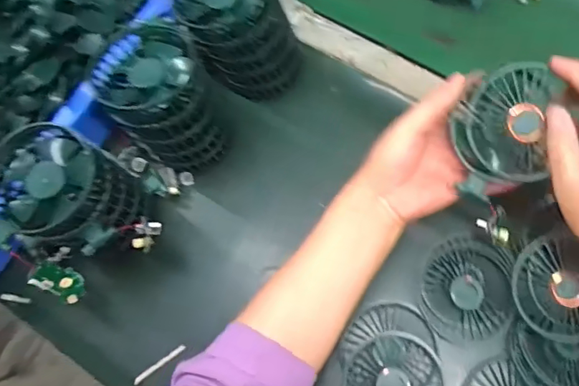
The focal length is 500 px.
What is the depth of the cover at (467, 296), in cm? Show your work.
Edges: (463, 235), (463, 344)
Real size: about 10.1 cm
Apparent size = 344 - 235 = 109 px
Distance = focal length * real size / apparent size = 500 * 10.1 / 109 = 46.3 cm
